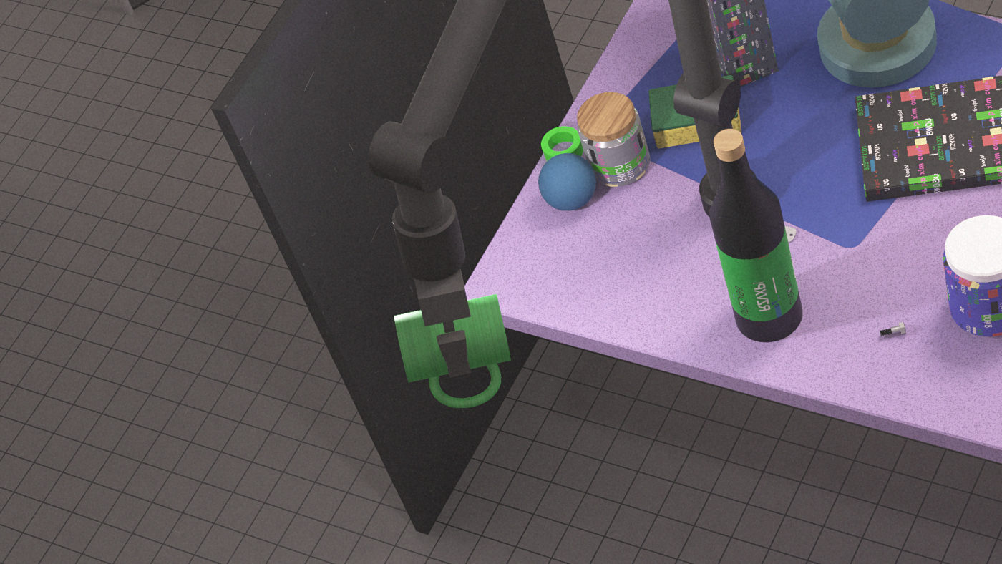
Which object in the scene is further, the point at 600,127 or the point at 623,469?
the point at 623,469

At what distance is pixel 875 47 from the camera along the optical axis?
9.037ft

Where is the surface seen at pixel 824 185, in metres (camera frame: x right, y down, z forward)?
(0.378, -0.113, 2.696)

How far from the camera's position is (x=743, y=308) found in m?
2.54

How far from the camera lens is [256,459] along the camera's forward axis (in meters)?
3.43

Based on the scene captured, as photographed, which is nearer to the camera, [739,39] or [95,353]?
[739,39]

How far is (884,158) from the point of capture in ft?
8.77

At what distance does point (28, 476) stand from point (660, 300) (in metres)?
1.28

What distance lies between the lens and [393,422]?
3.11 metres

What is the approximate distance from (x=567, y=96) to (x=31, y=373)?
3.212 feet

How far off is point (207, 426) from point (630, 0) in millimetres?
1016

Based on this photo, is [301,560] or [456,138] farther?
[301,560]

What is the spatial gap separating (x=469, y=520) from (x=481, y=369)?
0.707ft

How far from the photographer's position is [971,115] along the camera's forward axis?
2.68m

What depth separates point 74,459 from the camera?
11.533 feet

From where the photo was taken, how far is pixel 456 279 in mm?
2146

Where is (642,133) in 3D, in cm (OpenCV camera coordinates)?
(16.7, -17.6, 273.4)
